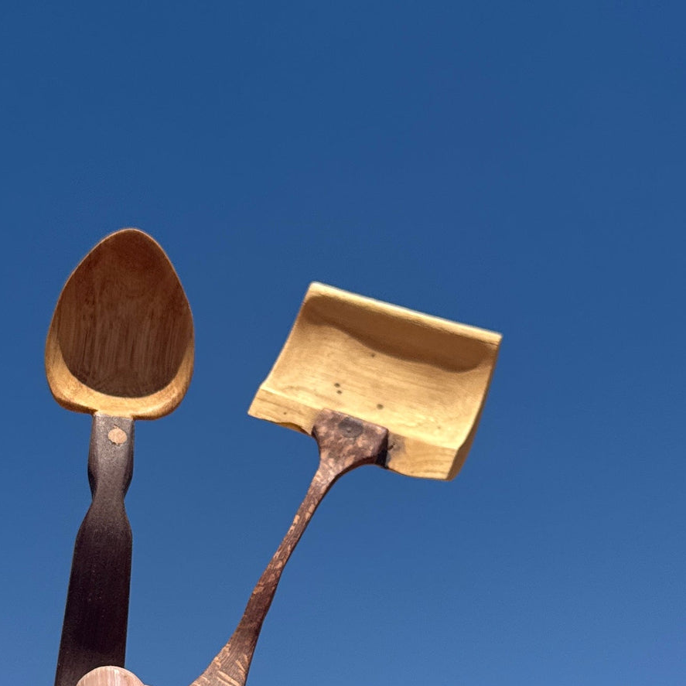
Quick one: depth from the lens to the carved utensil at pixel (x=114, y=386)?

approximately 31.7 cm

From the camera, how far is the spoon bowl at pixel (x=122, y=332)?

approximately 32.2 cm

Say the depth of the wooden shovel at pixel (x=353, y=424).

approximately 31.6 cm

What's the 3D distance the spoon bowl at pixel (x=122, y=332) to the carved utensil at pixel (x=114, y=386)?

approximately 1.4 cm

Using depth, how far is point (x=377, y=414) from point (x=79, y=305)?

approximately 7.8 cm

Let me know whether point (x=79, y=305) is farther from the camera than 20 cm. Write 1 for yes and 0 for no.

1

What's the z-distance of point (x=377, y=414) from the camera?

approximately 32.4 cm

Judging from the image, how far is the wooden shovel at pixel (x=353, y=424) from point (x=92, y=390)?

approximately 6.4 cm

